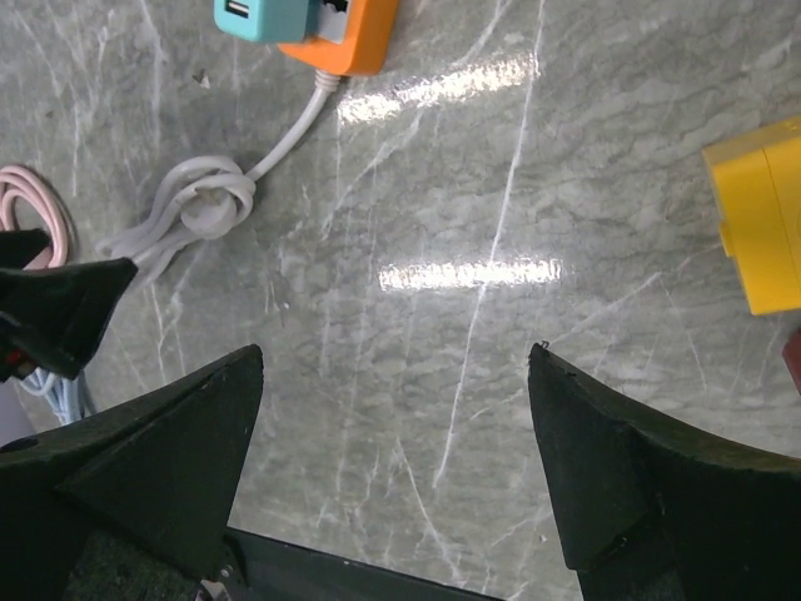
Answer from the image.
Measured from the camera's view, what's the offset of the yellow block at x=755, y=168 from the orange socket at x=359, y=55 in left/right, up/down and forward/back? 14.0 centimeters right; 7.6 centimeters down; 7.9 centimeters back.
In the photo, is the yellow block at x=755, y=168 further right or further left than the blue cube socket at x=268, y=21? Right.
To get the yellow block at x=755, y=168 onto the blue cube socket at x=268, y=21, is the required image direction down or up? Up.
